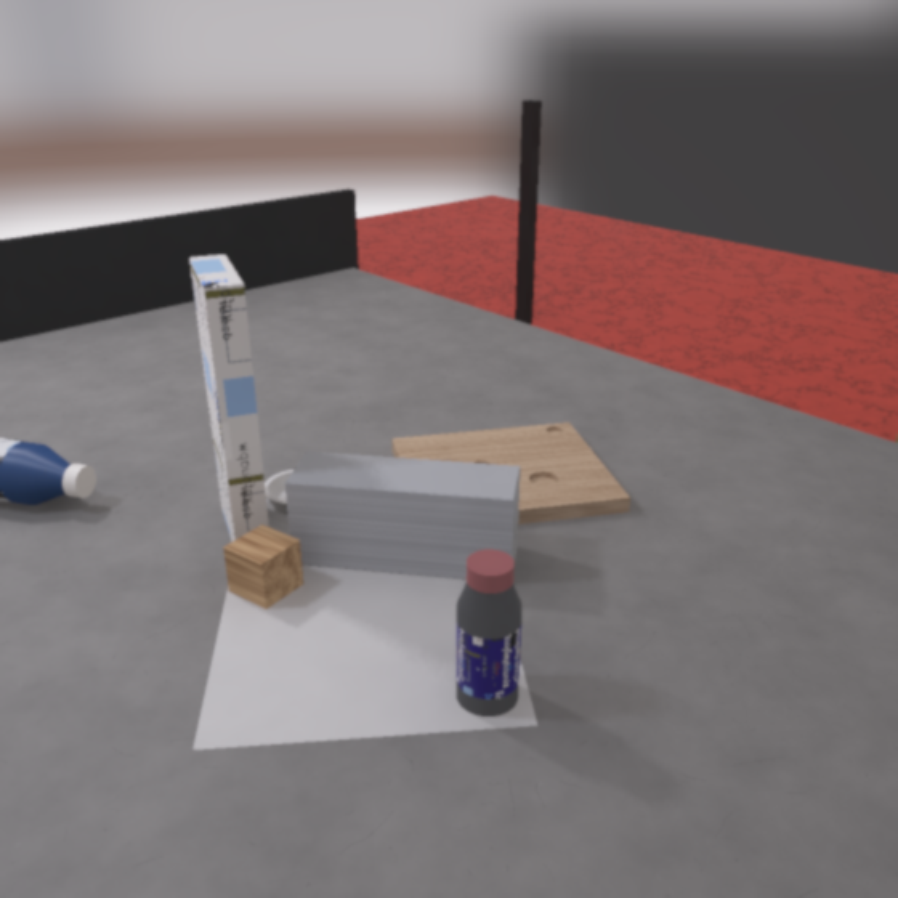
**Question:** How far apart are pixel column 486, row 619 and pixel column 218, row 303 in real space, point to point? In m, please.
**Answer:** 0.306

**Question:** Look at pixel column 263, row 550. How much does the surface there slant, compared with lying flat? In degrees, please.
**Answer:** 1

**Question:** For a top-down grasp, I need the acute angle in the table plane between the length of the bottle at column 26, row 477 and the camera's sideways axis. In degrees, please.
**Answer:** 16

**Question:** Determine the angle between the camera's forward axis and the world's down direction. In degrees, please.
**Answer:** 64

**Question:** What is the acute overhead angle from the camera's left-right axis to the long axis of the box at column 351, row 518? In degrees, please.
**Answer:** 9

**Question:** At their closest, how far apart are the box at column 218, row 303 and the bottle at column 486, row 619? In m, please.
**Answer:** 0.228

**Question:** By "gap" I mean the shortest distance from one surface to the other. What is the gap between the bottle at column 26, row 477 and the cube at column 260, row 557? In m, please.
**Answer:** 0.201

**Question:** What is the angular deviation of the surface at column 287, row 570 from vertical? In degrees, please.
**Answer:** 0

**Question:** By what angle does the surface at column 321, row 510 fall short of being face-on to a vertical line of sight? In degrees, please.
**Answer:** 90

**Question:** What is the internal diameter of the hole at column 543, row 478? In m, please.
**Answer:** 0.029

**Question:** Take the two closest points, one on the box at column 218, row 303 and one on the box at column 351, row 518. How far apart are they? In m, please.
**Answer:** 0.022

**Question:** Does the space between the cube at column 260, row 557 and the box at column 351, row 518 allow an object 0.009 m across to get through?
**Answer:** Yep.

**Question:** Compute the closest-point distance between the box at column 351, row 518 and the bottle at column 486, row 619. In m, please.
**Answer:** 0.111

